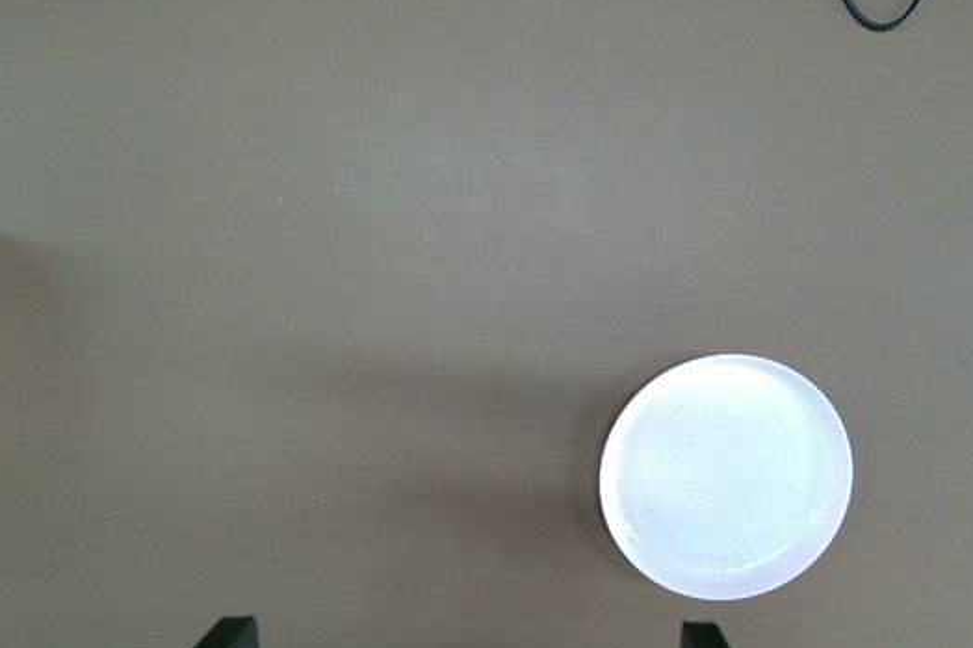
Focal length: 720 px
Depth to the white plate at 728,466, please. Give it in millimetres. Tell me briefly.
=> Looks like 536 mm.
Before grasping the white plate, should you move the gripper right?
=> Yes
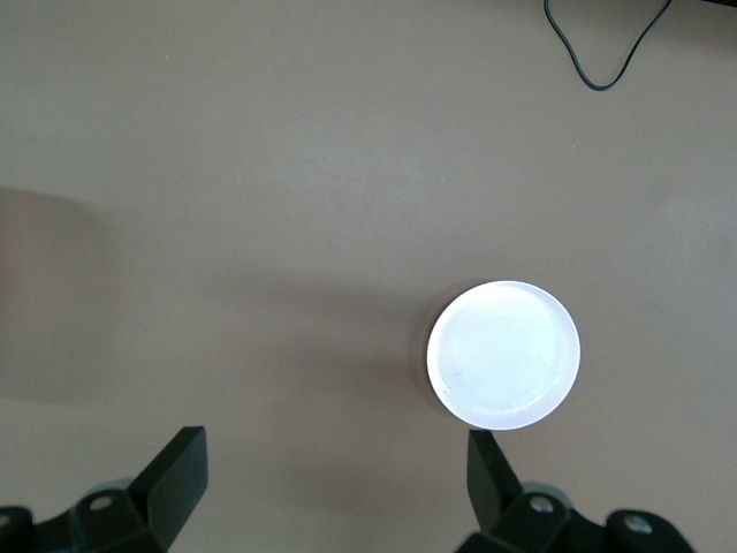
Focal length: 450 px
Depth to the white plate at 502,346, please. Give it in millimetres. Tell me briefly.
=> Looks like 547 mm.
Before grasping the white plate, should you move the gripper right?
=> Yes
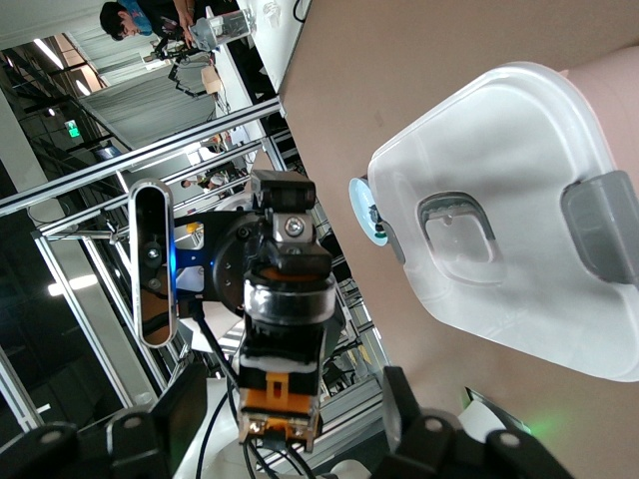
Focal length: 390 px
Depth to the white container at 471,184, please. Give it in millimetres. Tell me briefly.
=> Looks like 314 mm.
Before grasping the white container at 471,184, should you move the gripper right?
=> Yes
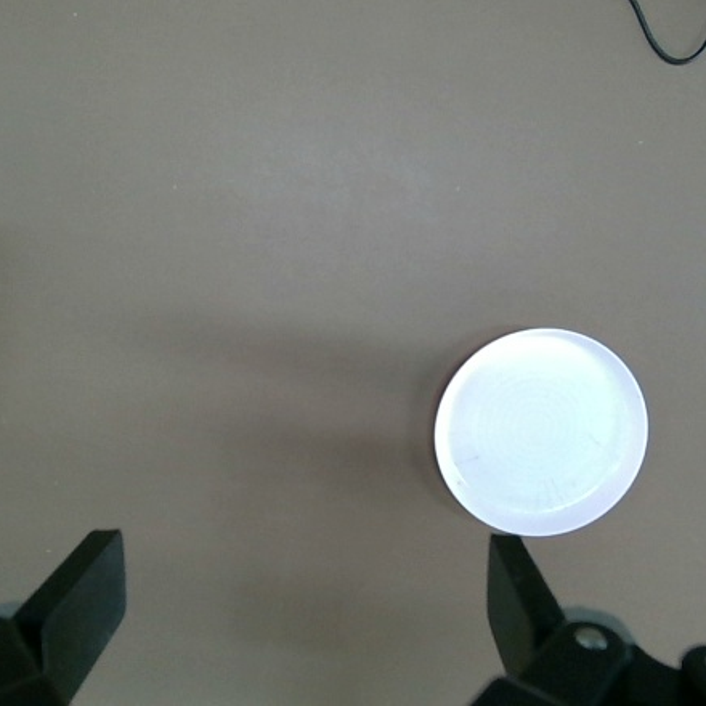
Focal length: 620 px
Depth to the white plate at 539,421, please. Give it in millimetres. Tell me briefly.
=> Looks like 548 mm.
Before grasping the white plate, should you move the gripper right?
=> Yes
